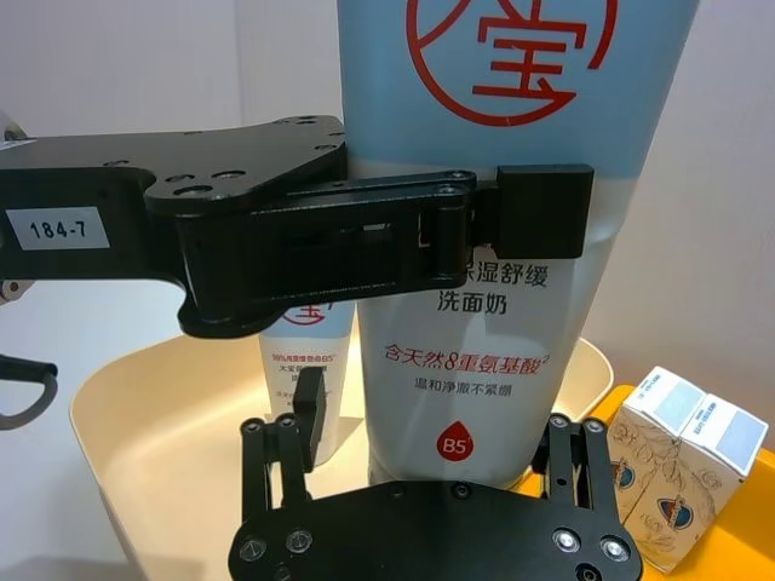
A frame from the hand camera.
Please tell me how long the carton at pixel <693, 484> is. Around 11.3 centimetres.
So how far away from us is the carton at pixel <693, 484> in this picture? Around 27.4 centimetres.
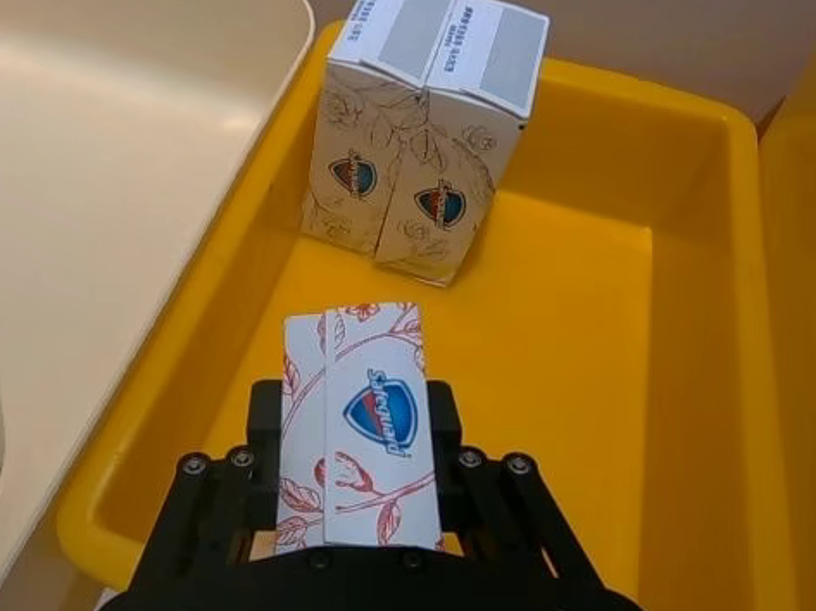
So how far away from us is the small yellow bin at pixel <601, 344> in this picture? Around 28.5 centimetres.
